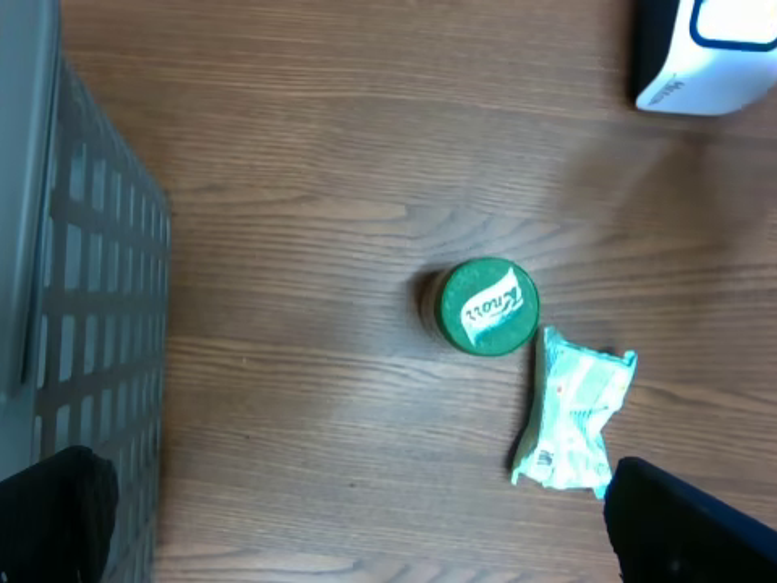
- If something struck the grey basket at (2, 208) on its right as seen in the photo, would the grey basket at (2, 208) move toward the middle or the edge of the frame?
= the edge
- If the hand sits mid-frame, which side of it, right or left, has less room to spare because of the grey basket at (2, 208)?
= left
